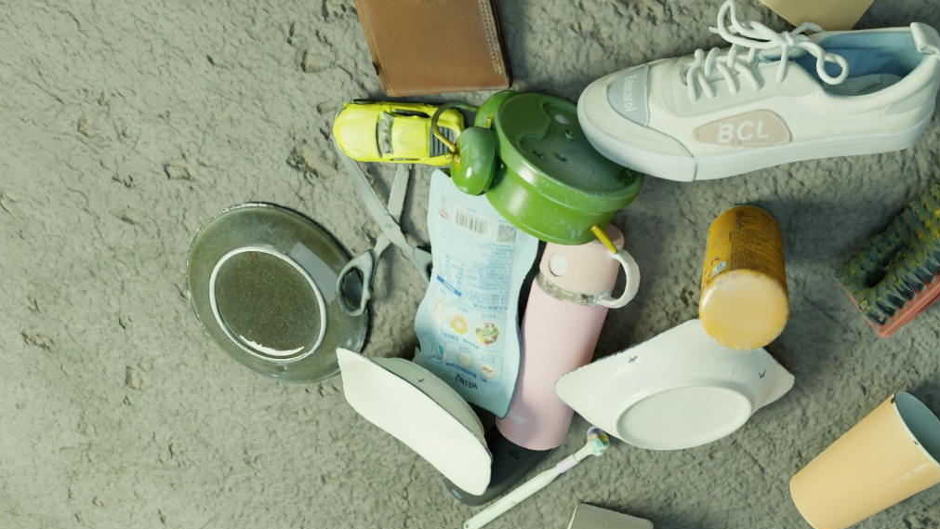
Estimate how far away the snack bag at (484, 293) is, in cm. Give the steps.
Edge pixels: (435, 170), (503, 416)
Real span across the line of sight ≈ 20.9 cm
Span in pixels = √((503 - 435)² + (416 - 170)²) = 255 px
Focal length ≈ 850 px
Distance = focal length × real span / span in pixels = 850 × 20.9 / 255 = 69.7 cm
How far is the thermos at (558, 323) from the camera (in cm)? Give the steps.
Edge pixels: (612, 224), (517, 445)
Real span across the line of sight ≈ 19.8 cm
Span in pixels = √((612 - 517)² + (445 - 224)²) = 241 px
Distance = focal length × real span / span in pixels = 850 × 19.8 / 241 = 69.8 cm
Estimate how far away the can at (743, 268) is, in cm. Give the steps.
Edge pixels: (744, 205), (743, 350)
Real span across the line of sight ≈ 10.4 cm
Span in pixels = √((744 - 743)² + (350 - 205)²) = 145 px
Distance = focal length × real span / span in pixels = 850 × 10.4 / 145 = 61.0 cm
